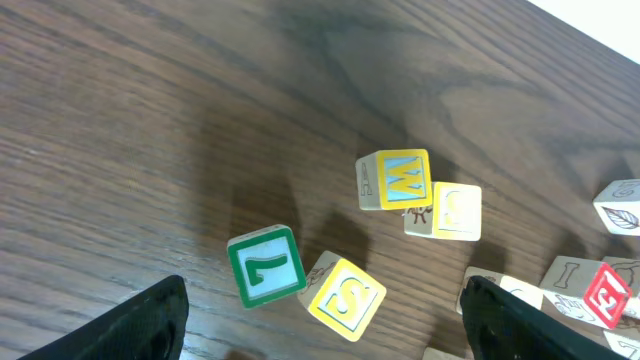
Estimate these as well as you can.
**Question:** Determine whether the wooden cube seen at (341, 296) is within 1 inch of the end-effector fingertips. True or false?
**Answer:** False

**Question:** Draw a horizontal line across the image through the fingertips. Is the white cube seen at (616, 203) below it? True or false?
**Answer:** False

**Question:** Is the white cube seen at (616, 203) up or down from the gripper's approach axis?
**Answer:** Down

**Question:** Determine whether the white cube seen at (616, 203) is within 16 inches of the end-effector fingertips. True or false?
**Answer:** True

